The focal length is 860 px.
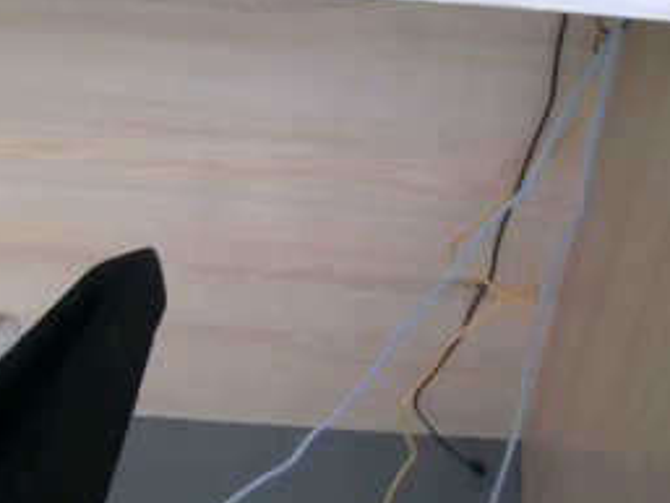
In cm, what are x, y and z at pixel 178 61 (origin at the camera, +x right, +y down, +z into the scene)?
(-14.4, -17.9, 87.2)

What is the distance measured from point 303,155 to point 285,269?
0.168 metres

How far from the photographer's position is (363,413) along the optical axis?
1203 millimetres

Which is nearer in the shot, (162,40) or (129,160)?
(162,40)

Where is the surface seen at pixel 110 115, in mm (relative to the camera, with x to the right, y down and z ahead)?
(-221, -134, 927)

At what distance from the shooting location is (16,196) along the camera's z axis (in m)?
1.018

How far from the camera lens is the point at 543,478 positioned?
0.985 meters

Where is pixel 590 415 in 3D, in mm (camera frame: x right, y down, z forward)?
(241, 154, 780)

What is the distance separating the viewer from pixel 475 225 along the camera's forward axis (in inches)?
37.38

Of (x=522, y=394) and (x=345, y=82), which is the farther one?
(x=522, y=394)

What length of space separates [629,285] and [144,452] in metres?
0.783

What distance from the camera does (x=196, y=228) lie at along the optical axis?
1.014 metres

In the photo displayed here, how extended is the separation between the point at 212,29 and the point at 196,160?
0.155 m

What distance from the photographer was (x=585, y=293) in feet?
2.773

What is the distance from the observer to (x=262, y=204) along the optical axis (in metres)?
0.976

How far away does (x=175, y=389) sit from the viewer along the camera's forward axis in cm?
121.8

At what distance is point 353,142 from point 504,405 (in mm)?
449

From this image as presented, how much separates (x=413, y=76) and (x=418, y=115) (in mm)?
44

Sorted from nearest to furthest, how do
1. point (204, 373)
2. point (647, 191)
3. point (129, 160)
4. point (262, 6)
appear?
point (647, 191), point (262, 6), point (129, 160), point (204, 373)

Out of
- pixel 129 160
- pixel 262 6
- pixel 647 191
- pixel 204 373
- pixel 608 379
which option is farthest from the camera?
pixel 204 373

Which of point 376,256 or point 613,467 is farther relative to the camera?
point 376,256

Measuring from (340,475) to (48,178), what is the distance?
52.9 centimetres

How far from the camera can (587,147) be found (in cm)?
81.3
